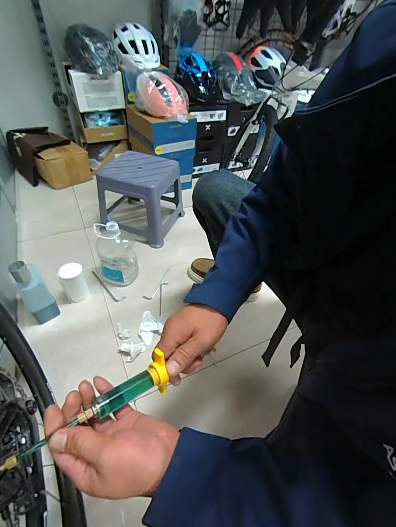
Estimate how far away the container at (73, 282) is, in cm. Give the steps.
Edges: (67, 263), (80, 302)
Real size ≈ 13.4 cm
Apparent size = √((80 − 67)² + (302 − 263)²) = 41 px
Focal length ≈ 260 px
Distance from the camera = focal length × real size / apparent size = 260 × 13.4 / 41 = 85.0 cm
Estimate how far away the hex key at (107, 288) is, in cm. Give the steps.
Edges: (92, 272), (124, 299)
Real size ≈ 15.3 cm
Apparent size = √((124 − 92)² + (299 − 272)²) = 42 px
Distance from the camera = focal length × real size / apparent size = 260 × 15.3 / 42 = 94.7 cm
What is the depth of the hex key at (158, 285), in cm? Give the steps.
Edges: (170, 268), (143, 298)
Real size ≈ 14.9 cm
Apparent size = √((170 − 143)² + (298 − 268)²) = 40 px
Distance from the camera = focal length × real size / apparent size = 260 × 14.9 / 40 = 96.8 cm
